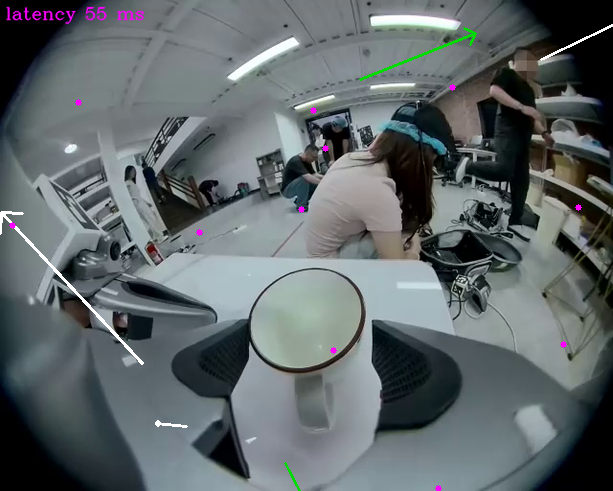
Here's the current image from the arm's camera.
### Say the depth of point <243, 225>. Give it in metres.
roughly 2.273 m

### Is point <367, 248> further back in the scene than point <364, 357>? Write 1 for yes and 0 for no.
1

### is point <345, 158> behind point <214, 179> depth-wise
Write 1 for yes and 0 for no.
0

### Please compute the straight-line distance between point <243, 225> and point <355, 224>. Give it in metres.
roughly 2.206 m

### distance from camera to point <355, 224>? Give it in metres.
roughly 0.447 m

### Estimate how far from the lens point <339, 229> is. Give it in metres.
roughly 0.484 m

